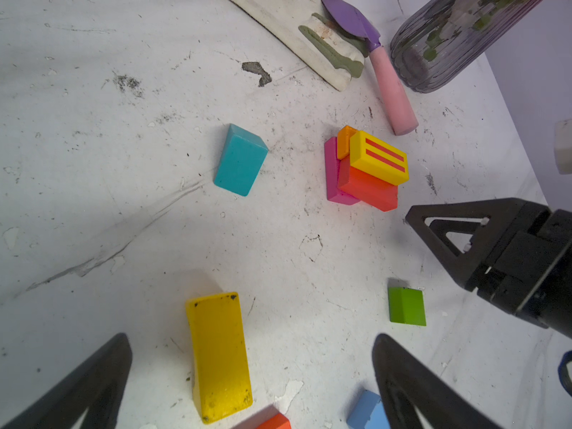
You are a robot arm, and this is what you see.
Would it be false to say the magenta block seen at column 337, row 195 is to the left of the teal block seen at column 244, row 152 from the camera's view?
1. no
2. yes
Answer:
2. yes
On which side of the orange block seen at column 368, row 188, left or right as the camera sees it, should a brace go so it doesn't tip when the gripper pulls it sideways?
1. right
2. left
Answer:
2. left
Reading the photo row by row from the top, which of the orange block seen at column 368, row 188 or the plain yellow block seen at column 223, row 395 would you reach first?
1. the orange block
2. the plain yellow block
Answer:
1. the orange block
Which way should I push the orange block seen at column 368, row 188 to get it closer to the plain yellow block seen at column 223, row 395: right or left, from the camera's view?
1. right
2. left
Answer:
2. left
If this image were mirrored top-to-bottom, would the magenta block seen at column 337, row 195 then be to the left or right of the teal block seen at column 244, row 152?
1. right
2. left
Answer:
1. right
